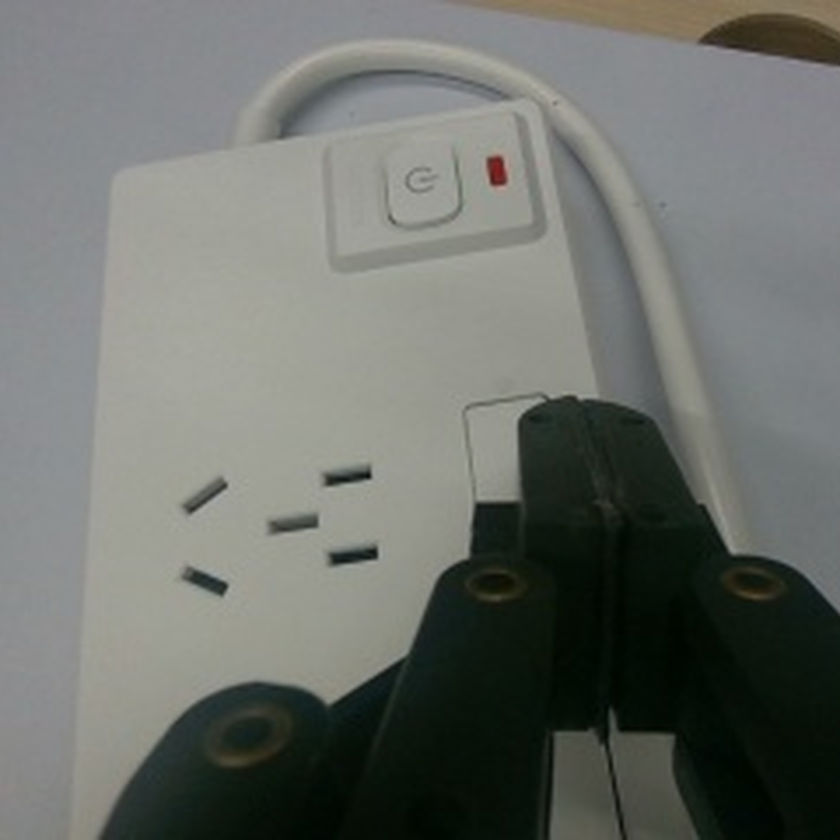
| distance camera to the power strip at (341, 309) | 0.131 m. |
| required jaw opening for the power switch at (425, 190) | 0.013 m. |
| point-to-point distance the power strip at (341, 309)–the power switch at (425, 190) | 0.026 m. |
